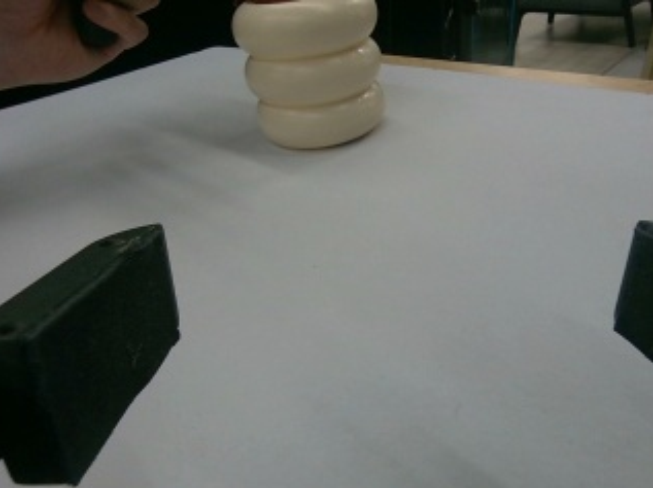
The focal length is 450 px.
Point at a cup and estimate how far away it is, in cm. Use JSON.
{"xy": [314, 79], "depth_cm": 30.3}
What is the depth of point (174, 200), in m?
0.297
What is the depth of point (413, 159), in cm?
30.8
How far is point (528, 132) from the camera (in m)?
0.322
